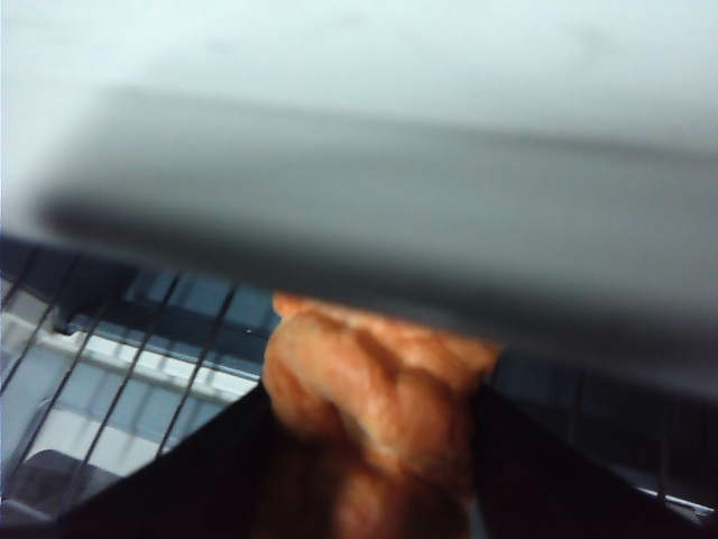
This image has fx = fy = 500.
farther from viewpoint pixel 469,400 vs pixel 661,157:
pixel 469,400
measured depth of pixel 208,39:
9.1 cm
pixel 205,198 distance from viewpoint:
10.8 cm
